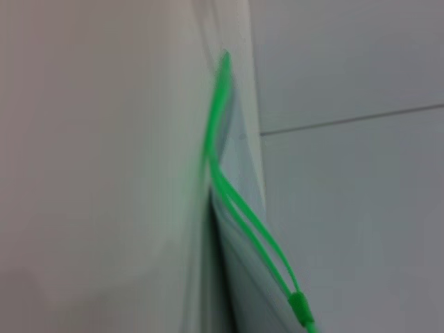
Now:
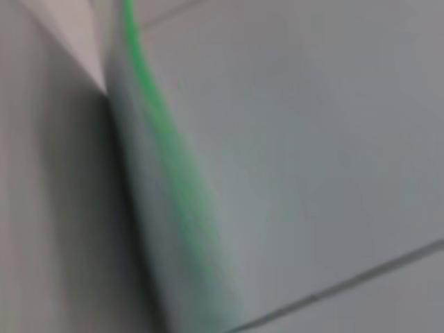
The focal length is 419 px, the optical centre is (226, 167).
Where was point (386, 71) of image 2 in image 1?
out of view
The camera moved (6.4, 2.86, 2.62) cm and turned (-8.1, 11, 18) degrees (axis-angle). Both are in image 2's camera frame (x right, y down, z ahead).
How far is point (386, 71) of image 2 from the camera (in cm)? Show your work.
Match in image 1: out of view, so can't triangulate
Depth ≈ 40.4 cm
